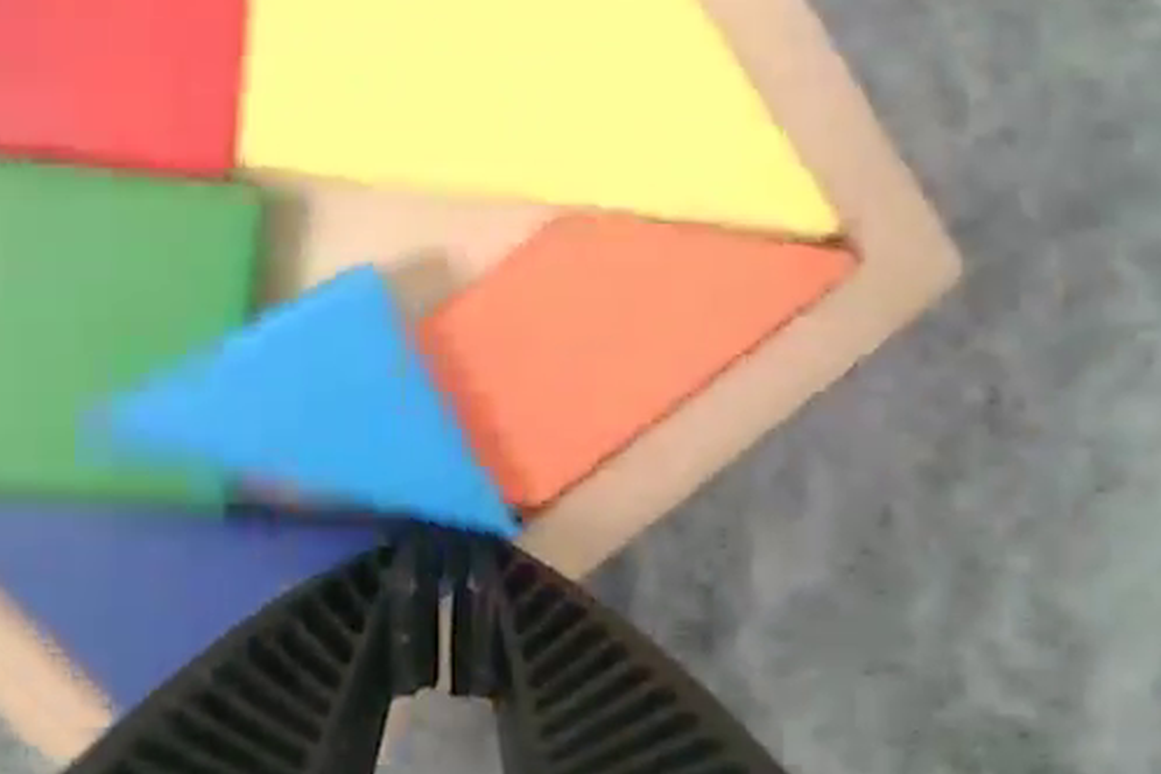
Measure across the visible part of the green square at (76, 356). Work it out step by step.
Real size ≈ 3.8 cm
Endpoints: (67, 499), (89, 171)
Apparent size = sqrt((89 - 67)^2 + (499 - 171)^2) = 329 px
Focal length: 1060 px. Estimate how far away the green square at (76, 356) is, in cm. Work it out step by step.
Distance = focal length * real size / apparent size = 1060 * 3.8 / 329 = 12.2 cm
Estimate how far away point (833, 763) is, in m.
0.154
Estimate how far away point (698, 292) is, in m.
0.131
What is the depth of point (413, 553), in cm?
11.9
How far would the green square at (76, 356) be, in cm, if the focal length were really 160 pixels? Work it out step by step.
Distance = focal length * real size / apparent size = 160 * 3.8 / 329 = 1.8 cm
